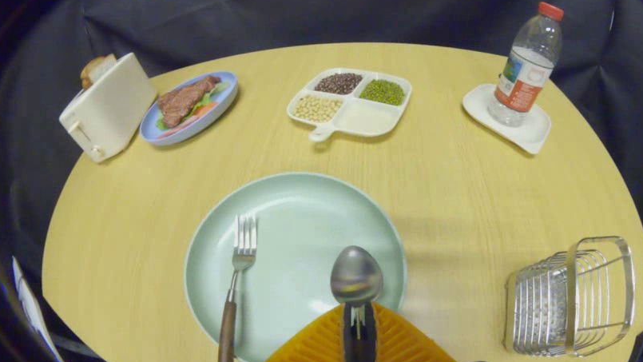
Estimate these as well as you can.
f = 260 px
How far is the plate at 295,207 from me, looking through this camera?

about 263 mm

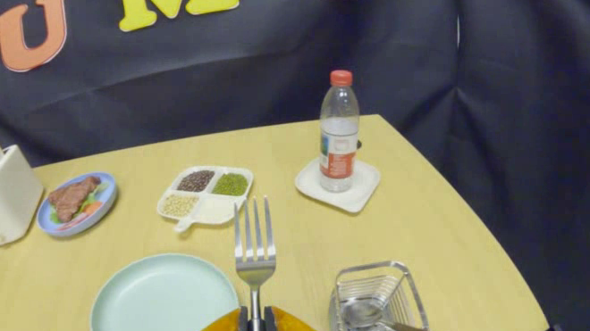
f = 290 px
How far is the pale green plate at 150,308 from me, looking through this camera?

about 293 mm

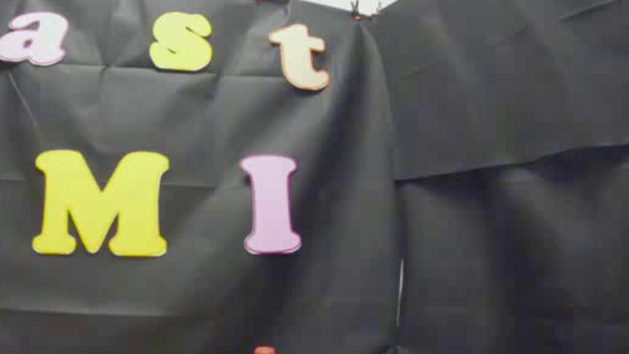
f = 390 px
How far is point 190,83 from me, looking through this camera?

about 1070 mm

